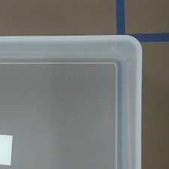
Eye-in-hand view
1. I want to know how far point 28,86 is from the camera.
The camera is 40.9 centimetres from point 28,86.
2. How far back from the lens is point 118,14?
Point 118,14 sits about 40.9 centimetres away.
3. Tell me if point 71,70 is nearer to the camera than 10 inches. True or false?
False
